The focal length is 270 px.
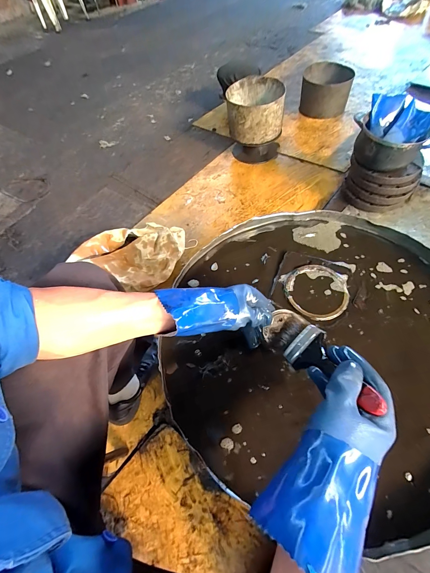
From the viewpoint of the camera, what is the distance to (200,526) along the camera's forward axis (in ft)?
2.159

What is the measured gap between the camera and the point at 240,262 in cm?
58.3

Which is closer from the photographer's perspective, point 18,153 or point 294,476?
point 294,476

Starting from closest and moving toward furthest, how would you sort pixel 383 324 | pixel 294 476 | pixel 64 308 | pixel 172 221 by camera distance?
1. pixel 294 476
2. pixel 64 308
3. pixel 383 324
4. pixel 172 221

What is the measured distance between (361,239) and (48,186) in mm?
1592

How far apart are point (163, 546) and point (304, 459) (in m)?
0.640

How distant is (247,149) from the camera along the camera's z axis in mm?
1433

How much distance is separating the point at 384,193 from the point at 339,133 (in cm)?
68.8

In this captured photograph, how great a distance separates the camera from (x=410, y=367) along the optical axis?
0.436 m

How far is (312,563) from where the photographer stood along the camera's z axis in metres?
0.202

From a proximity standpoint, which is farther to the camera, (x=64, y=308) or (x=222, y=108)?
(x=222, y=108)

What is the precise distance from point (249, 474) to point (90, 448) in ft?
0.844

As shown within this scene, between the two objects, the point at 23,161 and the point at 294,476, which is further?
the point at 23,161

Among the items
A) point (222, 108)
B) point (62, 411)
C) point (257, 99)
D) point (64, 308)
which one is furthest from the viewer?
point (222, 108)

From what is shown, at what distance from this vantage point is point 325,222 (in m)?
0.629

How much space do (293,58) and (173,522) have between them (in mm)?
3033

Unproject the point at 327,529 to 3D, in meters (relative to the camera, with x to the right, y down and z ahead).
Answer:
(0.091, 0.198, 0.216)

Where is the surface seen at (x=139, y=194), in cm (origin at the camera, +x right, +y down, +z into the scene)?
(-38.7, -47.2, 135.7)

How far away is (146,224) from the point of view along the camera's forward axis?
1.199m

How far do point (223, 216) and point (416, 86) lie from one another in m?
1.789

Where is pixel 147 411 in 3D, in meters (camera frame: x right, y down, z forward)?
(-0.207, 0.380, 0.808)

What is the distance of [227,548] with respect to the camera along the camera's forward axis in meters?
0.632

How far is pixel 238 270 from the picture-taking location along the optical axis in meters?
0.579
